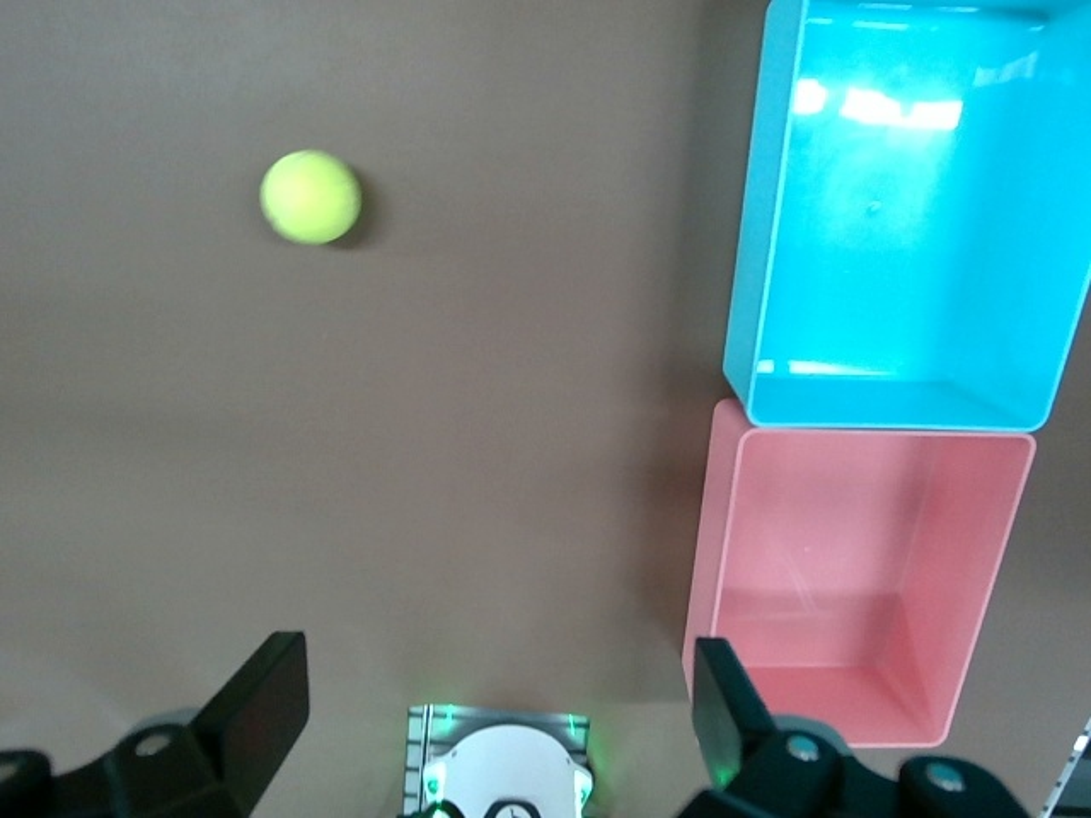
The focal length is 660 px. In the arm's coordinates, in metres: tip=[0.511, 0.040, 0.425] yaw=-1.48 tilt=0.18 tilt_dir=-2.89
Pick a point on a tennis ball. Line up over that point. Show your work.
Tennis ball: at (309, 188)
Where the gripper would land: (516, 337)
Gap right in the picture: about -0.148 m
Gap up in the picture: about 0.123 m
Picture right, in the arm's axes = (cos(yaw), sin(yaw)) = (cos(-1.48), sin(-1.48)) = (0.091, -0.996)
Picture up, in the arm's axes = (-sin(yaw), cos(yaw)) = (0.996, 0.091)
Move = gap right * picture right + gap up * picture up = -0.148 * (0.091, -0.996) + 0.123 * (0.996, 0.091) = (0.109, 0.159) m
Target = tip + move = (0.511, 0.040) + (0.109, 0.159) = (0.620, 0.199) m
Distance to move = sqrt(0.109^2 + 0.159^2) = 0.193 m
Lined up to begin with (within 0.02 m)? 0.193 >= 0.02, so no
